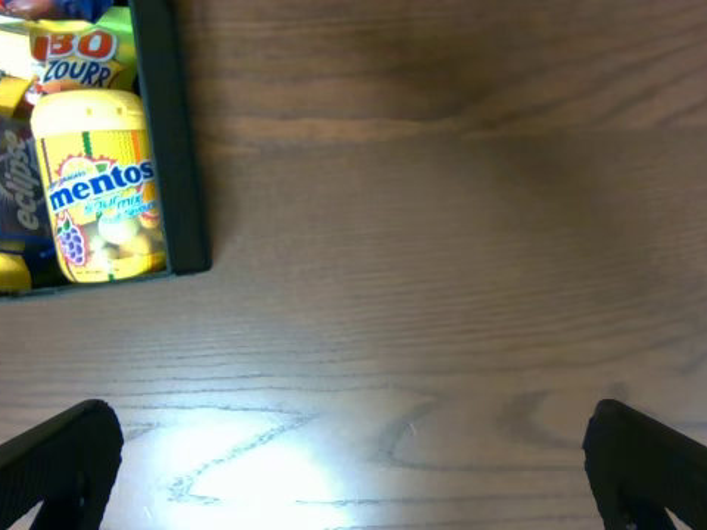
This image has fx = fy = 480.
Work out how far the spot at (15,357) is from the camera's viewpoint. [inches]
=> 12.3
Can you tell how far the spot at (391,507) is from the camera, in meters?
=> 0.332
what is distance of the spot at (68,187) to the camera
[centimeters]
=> 22.7
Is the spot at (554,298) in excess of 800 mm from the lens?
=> No
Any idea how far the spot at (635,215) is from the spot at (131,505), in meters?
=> 0.403
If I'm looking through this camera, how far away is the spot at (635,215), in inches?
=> 13.4
